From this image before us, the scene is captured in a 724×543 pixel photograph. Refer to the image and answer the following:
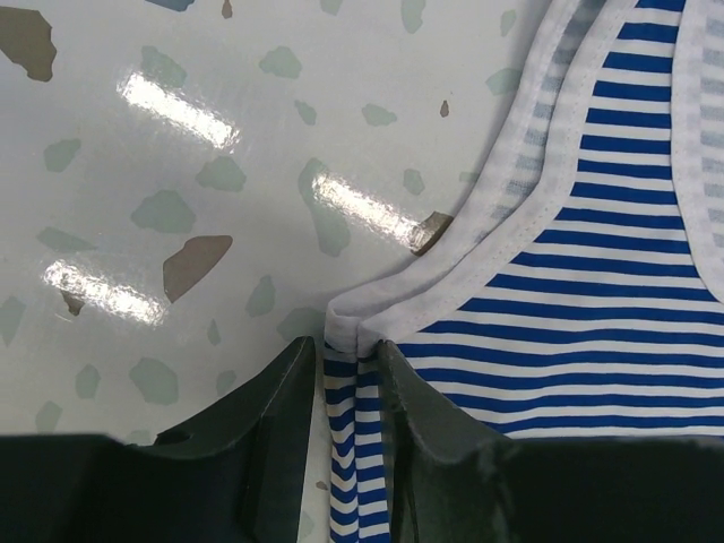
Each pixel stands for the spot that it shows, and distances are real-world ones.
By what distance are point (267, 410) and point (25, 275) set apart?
0.318ft

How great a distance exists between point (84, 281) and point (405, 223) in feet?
0.34

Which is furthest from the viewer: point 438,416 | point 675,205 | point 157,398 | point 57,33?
point 675,205

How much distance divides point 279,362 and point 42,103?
98mm

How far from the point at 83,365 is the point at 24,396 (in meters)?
0.02

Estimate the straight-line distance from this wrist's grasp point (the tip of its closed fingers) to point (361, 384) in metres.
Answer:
0.02

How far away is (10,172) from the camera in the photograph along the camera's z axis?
12.4 centimetres

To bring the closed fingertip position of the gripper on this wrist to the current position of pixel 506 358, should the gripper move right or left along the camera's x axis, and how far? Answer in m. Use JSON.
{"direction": "right", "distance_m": 0.058}

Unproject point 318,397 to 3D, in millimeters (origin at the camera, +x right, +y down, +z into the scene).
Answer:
(-18, 44, 158)

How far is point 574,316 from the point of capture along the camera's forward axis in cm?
16.3

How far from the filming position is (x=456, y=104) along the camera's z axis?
0.481 feet

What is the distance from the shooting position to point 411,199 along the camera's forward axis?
15.0 cm

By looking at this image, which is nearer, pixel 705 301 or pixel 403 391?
pixel 403 391

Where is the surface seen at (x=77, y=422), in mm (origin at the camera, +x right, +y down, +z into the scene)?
(-95, 48, 141)

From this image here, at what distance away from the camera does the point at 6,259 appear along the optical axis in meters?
0.13

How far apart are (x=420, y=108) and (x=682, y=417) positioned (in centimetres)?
16.7

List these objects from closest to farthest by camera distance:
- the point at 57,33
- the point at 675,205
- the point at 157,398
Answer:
the point at 57,33 < the point at 157,398 < the point at 675,205

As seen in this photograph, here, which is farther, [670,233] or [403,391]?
[670,233]

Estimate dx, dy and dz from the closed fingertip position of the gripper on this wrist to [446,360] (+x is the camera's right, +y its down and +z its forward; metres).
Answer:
(0.036, 0.006, 0.010)

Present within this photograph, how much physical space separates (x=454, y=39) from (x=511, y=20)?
21mm

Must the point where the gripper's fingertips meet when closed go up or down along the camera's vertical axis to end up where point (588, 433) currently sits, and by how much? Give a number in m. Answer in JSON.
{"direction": "down", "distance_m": 0.039}

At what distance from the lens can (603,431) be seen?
6.97 inches

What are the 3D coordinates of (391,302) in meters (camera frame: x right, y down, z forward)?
(0.008, 0.010, 0.154)

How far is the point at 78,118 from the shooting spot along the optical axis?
4.90 inches

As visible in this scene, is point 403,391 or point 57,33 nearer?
point 403,391

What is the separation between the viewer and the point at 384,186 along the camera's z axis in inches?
5.78

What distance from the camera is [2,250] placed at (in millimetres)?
127
